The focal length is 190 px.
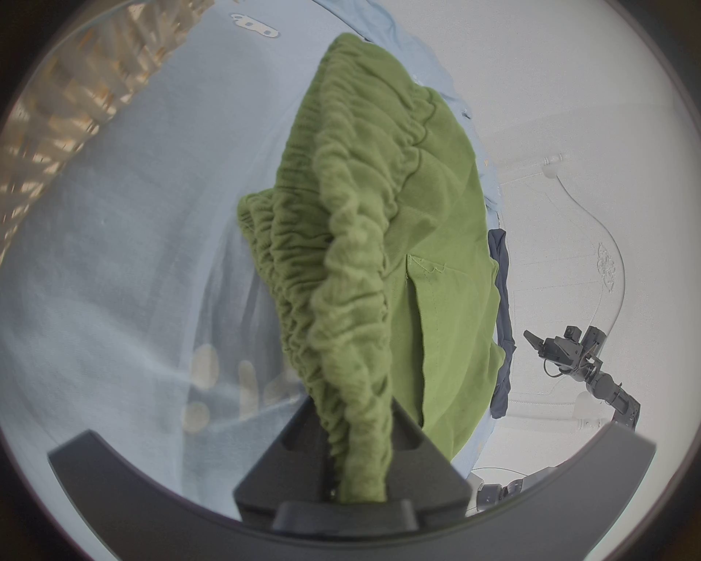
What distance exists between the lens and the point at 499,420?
24.06 inches

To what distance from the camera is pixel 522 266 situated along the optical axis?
75.6 cm

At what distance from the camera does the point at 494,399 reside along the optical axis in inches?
17.12

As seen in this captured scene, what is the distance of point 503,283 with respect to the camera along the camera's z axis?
496mm

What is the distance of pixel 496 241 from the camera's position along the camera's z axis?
19.75 inches

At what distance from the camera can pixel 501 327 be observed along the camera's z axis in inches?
19.35

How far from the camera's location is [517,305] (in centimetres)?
73.7

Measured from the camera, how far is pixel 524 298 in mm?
717
